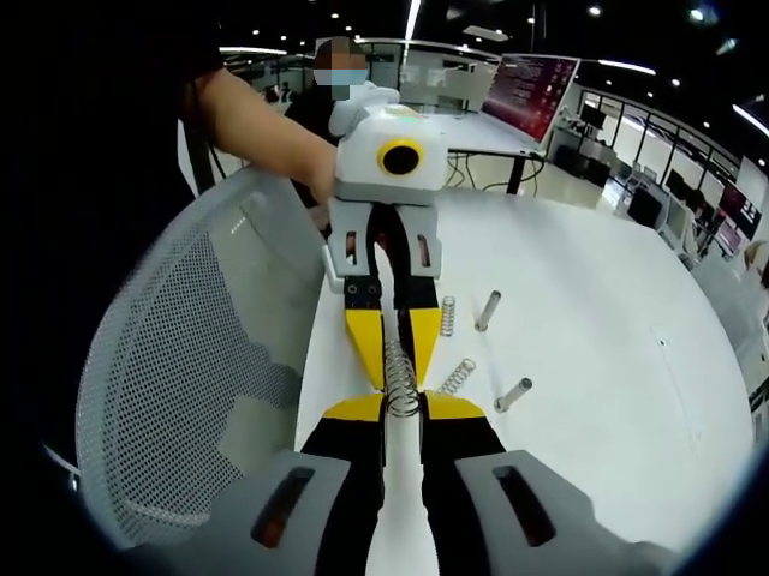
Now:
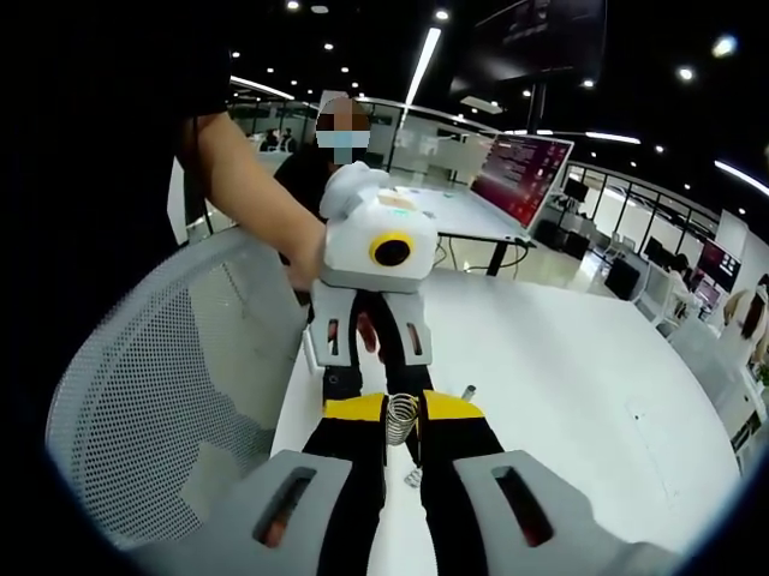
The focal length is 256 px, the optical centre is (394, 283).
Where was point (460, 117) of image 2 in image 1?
[465, 46]
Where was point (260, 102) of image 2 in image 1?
[252, 64]
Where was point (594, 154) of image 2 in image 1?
[609, 82]
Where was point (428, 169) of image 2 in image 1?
[438, 101]
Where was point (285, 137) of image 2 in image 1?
[284, 91]
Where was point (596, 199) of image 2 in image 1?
[614, 127]
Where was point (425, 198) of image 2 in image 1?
[436, 121]
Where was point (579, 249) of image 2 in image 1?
[600, 176]
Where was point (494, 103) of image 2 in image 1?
[498, 31]
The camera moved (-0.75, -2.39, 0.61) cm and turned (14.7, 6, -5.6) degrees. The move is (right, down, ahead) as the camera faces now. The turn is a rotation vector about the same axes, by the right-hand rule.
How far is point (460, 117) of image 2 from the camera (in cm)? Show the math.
Match in image 1: (465, 46)
Lens distortion: too large to triangulate
Estimated depth ≈ 477.5 cm
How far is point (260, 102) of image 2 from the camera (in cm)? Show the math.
Match in image 1: (252, 64)
Lens distortion: too large to triangulate
Estimated depth ≈ 417.2 cm
